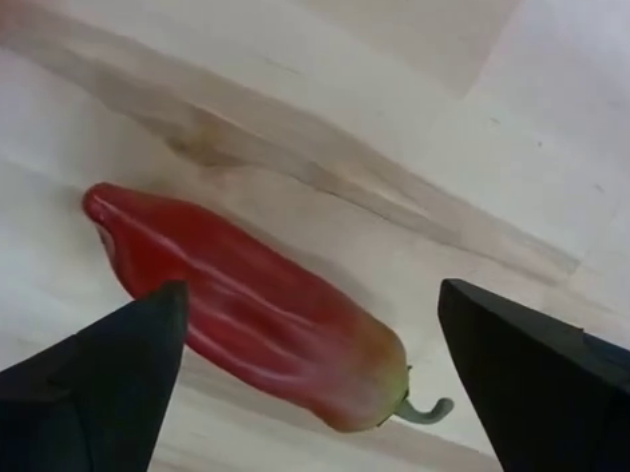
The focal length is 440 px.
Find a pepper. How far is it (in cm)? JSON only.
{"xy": [281, 330], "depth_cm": 14.1}
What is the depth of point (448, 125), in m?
0.158
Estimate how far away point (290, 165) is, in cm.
15.7
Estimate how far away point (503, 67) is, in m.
0.153
